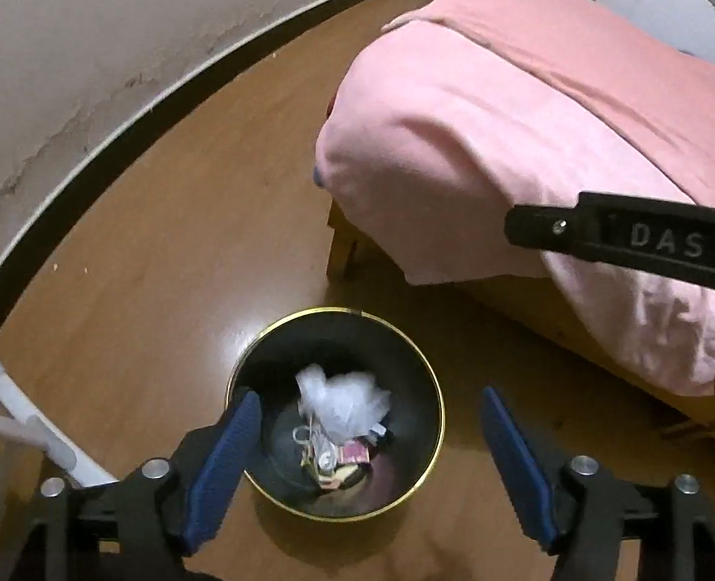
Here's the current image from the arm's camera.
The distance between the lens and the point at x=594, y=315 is 15.2 in.
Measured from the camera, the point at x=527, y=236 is 5.8 in away.
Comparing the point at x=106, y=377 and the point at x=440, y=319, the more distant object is the point at x=440, y=319.
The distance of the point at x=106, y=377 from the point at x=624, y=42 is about 67.4 in.
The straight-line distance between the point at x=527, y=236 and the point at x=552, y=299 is 15.6 in.
